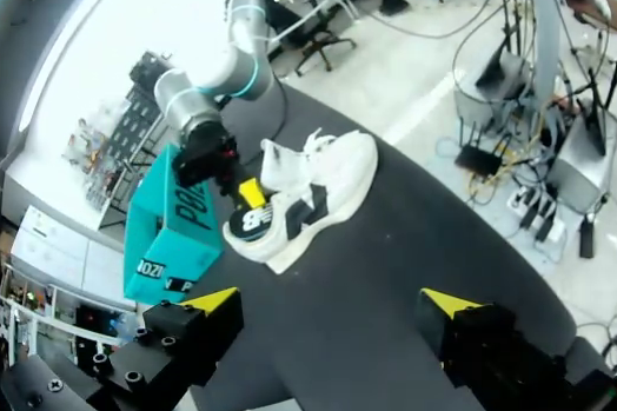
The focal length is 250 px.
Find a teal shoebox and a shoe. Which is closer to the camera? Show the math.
Teal shoebox: pixel (172, 236), depth ≈ 42.0 cm
Shoe: pixel (324, 185), depth ≈ 37.4 cm
Compare the depths: 37.4 < 42.0
Closer: shoe
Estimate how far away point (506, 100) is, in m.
0.78
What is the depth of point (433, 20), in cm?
178.2
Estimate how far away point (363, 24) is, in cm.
229.9
